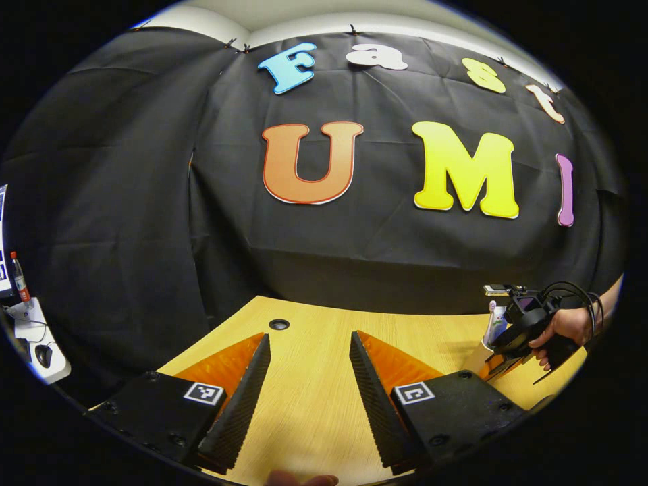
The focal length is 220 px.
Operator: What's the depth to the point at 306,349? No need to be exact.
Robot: approx. 38 centimetres
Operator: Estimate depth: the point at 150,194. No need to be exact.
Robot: approx. 43 centimetres
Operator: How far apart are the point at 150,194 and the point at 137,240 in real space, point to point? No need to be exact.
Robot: approx. 15 centimetres
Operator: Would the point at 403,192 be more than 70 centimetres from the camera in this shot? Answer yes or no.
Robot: no
